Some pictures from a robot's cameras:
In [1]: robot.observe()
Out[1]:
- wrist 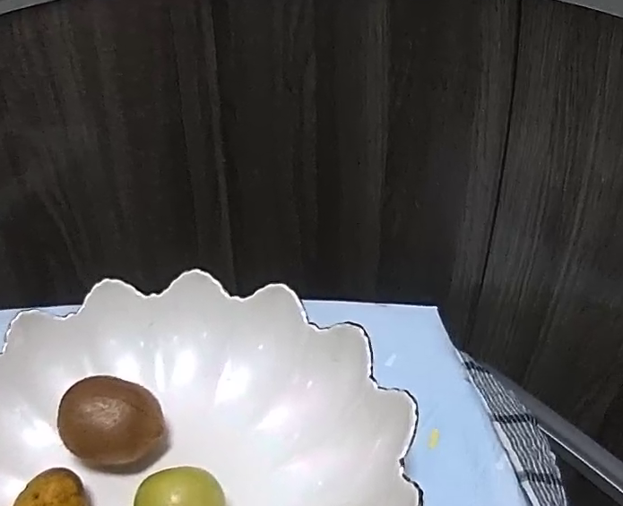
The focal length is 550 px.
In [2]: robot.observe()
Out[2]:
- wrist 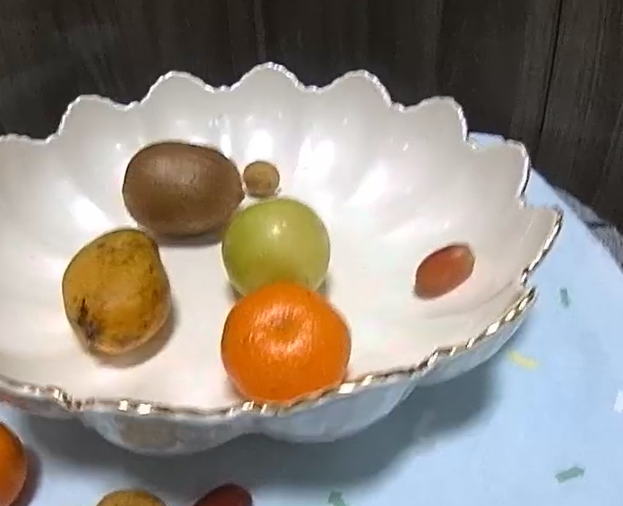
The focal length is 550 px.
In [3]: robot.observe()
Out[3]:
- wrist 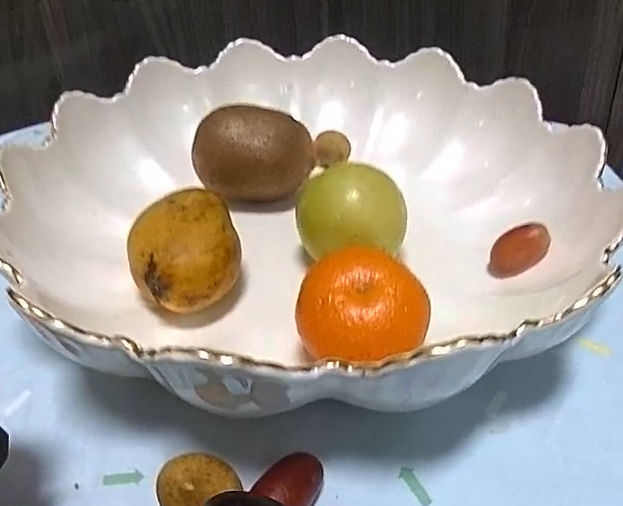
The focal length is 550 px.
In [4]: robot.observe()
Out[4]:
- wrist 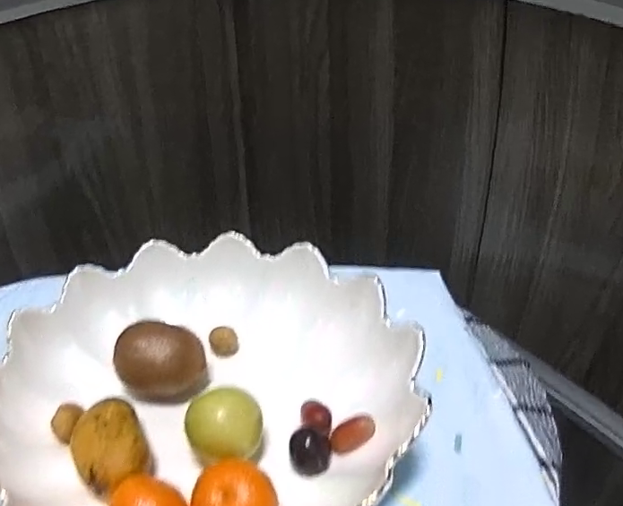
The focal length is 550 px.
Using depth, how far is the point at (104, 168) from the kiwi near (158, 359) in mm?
367 mm.
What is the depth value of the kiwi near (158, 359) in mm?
344 mm.
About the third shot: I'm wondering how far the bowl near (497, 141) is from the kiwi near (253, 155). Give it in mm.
134 mm.
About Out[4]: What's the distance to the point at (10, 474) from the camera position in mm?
263 mm.
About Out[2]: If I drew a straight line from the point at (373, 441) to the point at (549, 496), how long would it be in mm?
71 mm.
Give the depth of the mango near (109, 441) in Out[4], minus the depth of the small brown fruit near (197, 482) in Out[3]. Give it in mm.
139 mm.
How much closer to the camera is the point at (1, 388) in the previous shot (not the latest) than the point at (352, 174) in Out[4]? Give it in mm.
396 mm.
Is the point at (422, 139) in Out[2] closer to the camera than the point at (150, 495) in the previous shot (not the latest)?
No.
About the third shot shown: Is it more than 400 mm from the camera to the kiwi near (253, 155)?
No.
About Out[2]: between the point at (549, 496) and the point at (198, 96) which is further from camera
The point at (198, 96).
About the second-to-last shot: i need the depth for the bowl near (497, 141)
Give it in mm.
293 mm.
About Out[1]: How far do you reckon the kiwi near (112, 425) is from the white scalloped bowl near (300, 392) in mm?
116 mm.
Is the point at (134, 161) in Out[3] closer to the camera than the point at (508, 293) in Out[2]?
No.
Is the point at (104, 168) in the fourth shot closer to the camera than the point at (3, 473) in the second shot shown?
No.
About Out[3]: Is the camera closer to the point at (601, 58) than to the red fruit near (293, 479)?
No.
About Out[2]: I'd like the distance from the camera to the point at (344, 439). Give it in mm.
199 mm.
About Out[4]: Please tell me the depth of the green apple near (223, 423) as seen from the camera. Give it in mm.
297 mm.
